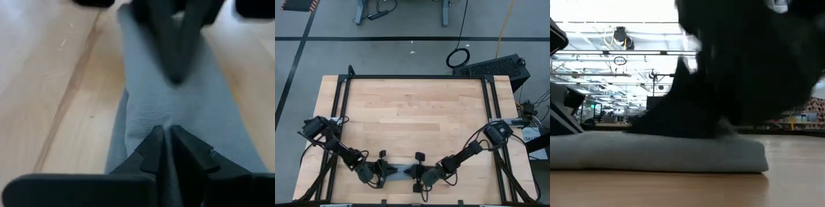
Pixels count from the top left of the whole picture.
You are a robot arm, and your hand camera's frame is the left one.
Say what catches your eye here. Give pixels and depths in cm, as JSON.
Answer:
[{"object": "towel", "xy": [206, 109], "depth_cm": 13.7}]

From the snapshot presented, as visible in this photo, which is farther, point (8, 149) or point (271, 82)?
point (271, 82)

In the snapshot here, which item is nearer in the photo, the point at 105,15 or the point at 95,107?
the point at 95,107

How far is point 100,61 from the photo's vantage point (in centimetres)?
18.4

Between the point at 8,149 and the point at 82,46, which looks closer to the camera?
the point at 8,149

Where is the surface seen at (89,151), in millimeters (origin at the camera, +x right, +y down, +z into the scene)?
(-31, 31, 122)

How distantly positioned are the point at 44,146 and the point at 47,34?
0.477 feet

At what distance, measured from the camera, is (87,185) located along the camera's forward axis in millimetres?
35

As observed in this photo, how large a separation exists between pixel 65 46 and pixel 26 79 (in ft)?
0.183

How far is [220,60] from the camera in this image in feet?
0.590

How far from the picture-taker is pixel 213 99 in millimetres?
145

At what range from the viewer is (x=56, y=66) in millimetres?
180

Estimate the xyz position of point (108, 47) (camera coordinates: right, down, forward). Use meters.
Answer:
(-0.030, -0.059, 0.200)

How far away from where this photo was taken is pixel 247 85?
0.156 meters

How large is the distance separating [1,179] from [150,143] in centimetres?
9.5

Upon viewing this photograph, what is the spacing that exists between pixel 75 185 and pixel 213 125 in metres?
0.114

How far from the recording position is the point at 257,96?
14.7 centimetres

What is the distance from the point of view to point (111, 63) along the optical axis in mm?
183
